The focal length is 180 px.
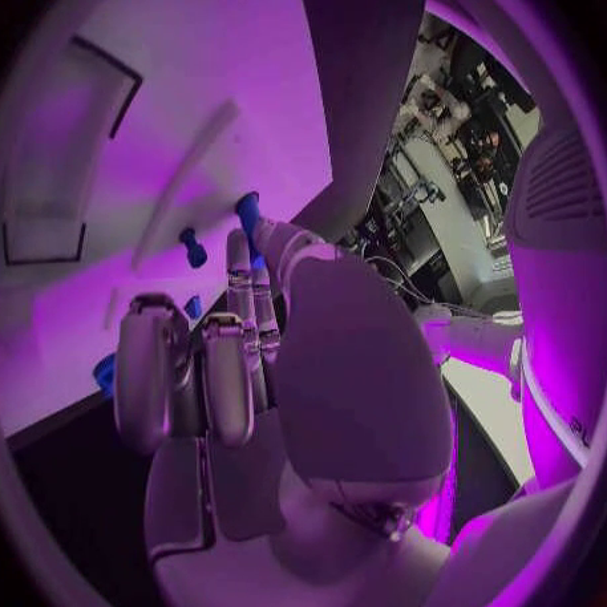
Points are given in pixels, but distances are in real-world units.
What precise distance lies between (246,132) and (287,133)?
3.4 centimetres

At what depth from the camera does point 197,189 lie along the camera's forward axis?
0.277ft

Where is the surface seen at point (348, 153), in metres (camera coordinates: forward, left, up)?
(0.178, -0.054, 0.140)

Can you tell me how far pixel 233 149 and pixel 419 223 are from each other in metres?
1.572

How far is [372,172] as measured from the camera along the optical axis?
0.905ft

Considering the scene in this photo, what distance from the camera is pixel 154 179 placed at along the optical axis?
62 mm

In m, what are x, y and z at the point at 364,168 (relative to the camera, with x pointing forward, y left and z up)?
(0.241, -0.097, 0.169)

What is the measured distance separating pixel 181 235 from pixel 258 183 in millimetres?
65

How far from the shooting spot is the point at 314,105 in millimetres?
93

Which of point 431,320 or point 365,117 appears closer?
point 365,117

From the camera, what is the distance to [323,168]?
0.556 feet

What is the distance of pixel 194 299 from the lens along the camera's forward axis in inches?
7.10

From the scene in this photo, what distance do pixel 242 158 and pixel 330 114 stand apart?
7.7 cm

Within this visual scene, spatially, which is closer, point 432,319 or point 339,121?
point 339,121

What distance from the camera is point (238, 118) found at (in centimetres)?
7.0

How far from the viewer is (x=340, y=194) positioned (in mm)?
270

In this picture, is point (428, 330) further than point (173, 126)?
Yes
